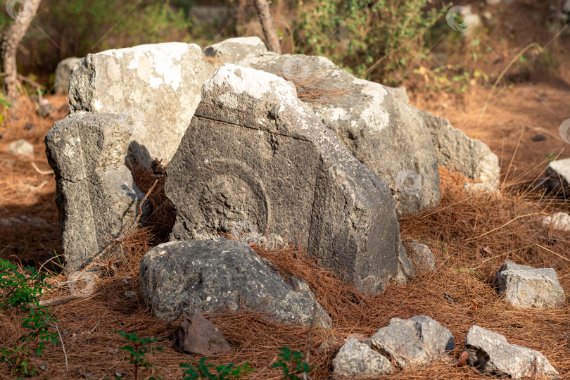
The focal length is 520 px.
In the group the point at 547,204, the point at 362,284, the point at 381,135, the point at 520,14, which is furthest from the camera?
the point at 520,14

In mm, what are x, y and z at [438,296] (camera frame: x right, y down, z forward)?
(919, 637, 3100)

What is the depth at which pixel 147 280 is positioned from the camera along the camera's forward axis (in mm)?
2623

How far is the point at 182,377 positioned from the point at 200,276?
54 cm

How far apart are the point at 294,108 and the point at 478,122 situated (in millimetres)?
4462

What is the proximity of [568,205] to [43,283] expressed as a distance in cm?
412

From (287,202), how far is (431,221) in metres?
1.43

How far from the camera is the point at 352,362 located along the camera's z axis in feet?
7.22

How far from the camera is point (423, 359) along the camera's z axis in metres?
2.34

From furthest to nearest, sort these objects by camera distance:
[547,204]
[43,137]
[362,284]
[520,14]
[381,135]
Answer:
[520,14] → [43,137] → [547,204] → [381,135] → [362,284]

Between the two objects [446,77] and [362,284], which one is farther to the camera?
[446,77]

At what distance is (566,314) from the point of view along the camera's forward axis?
3.00m

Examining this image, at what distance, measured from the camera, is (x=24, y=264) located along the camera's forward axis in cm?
416

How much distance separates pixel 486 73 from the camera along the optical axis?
26.6 feet

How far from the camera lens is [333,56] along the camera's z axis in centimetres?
666

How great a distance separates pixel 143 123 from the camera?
4039mm

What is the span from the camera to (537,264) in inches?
144

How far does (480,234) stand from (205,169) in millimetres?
2120

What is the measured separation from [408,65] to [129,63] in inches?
167

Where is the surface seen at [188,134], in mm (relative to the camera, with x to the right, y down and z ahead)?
(-564, -329, 3047)

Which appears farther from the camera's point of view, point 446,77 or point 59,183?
point 446,77

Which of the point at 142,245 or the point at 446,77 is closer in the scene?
the point at 142,245

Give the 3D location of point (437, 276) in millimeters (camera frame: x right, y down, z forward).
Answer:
(973, 555, 3314)
